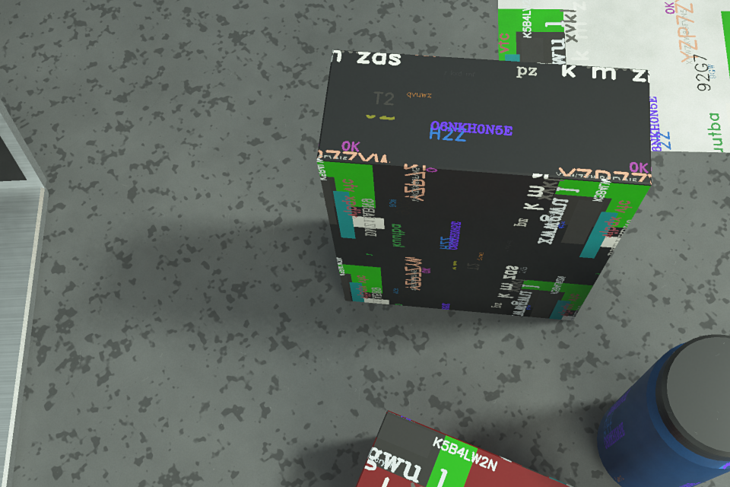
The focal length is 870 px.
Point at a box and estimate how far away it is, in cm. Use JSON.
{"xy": [480, 179], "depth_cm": 40.6}
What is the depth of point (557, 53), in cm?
66.2
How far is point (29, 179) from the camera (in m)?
0.617
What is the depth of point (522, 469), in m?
0.471
